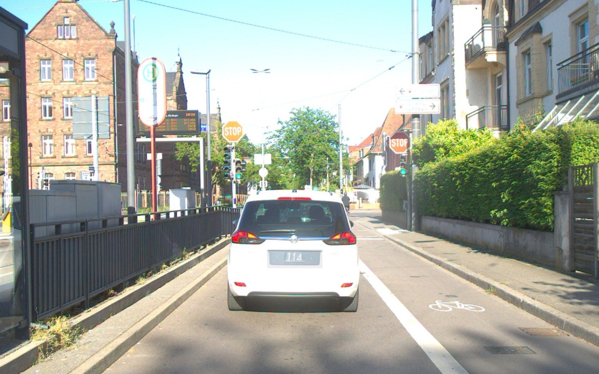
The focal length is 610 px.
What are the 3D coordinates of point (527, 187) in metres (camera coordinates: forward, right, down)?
(12.76, 4.78, 0.01)

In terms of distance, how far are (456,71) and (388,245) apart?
51.2 ft

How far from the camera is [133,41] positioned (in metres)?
9.50

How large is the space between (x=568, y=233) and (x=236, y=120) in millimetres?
17431

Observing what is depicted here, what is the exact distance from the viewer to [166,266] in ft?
35.9

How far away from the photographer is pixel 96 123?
36082mm

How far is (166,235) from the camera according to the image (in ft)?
35.8

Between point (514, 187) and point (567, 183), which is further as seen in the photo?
point (514, 187)

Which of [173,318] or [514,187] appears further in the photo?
[514,187]

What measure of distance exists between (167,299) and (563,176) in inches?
288

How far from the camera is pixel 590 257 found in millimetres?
10450

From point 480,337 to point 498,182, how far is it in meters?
8.04

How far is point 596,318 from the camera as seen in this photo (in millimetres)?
7375

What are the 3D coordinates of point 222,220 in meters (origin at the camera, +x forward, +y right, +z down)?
(18.72, -2.32, 0.97)

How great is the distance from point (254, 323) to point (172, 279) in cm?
341

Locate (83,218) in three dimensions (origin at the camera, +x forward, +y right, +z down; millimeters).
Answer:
(7209, -2508, 355)

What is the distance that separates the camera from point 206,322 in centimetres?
764

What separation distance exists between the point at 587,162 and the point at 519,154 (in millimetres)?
2078

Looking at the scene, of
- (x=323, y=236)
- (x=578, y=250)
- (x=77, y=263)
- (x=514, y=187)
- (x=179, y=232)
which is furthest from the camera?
(x=514, y=187)

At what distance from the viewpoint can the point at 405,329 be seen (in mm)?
7423

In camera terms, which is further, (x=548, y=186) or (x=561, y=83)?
(x=561, y=83)

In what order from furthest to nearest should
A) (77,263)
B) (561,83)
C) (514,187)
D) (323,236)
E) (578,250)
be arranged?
(561,83)
(514,187)
(578,250)
(323,236)
(77,263)

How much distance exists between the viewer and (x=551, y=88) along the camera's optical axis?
80.6 ft
